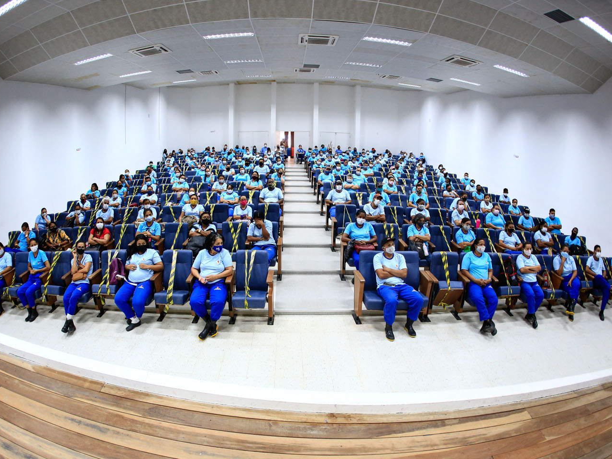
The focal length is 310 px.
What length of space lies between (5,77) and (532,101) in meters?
14.5

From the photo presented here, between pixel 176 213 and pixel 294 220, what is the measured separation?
8.31 ft

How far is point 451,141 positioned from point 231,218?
43.1ft

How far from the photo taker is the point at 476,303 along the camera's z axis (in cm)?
382

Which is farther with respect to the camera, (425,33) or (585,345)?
(425,33)

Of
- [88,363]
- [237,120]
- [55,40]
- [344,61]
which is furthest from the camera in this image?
[237,120]

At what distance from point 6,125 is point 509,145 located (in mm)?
14754

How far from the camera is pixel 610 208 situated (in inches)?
290

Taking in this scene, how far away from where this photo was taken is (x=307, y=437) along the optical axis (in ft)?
7.49

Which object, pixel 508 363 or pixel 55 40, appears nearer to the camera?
pixel 508 363

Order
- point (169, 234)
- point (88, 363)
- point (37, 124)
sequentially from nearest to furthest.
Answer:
point (88, 363) < point (169, 234) < point (37, 124)

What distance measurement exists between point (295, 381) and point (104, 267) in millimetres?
2941

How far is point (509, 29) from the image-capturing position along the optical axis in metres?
6.56

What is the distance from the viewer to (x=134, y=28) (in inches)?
246

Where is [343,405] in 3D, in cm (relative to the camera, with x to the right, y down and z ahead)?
(29, 142, 250)

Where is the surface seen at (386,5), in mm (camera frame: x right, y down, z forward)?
(1575, -4443, 6196)

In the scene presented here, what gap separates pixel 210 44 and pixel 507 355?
349 inches

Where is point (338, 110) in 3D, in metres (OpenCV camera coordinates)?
(1.85, -7.02, 18.20)

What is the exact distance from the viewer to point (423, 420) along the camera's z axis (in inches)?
99.1

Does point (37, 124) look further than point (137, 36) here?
Yes

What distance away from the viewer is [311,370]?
2951mm

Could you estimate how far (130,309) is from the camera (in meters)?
3.51

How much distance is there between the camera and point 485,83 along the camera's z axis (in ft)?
33.4
